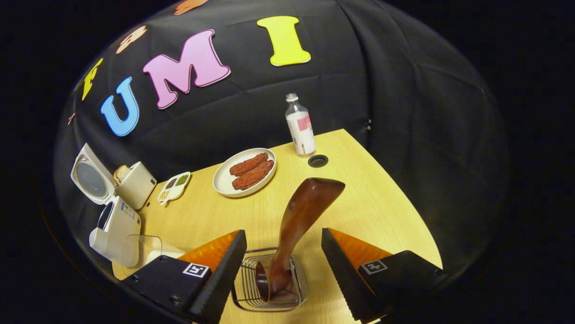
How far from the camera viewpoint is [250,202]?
1.180 ft

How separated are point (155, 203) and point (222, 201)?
382mm

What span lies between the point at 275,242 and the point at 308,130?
1.060 ft

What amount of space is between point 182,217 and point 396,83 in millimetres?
990

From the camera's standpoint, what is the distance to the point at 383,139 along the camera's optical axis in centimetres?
70.1

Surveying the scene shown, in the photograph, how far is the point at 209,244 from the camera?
0.324 ft

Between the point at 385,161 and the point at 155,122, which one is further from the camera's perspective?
the point at 385,161

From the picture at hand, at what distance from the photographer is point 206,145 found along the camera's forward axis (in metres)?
0.627

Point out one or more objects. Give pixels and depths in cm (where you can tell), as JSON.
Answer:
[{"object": "bottle", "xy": [300, 128], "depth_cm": 40.4}, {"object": "plate", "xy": [224, 183], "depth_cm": 44.1}, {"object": "rice cooker", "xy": [117, 228]}, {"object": "wooden spoon", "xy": [300, 219]}, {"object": "wire chopstick holder", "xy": [248, 285]}, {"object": "toaster", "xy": [135, 183]}]

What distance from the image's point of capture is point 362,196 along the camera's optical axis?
0.283 meters

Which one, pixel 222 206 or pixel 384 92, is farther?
pixel 384 92

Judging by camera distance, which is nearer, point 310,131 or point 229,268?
point 229,268

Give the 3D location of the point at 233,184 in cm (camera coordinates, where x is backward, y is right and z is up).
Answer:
(-41.4, -15.4, -7.1)

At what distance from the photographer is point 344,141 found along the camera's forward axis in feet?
1.555

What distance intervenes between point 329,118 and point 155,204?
0.909m

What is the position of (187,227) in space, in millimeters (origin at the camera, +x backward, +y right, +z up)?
(-323, -273, -202)

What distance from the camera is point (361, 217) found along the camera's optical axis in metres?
0.246

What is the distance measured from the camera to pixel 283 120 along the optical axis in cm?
65.2
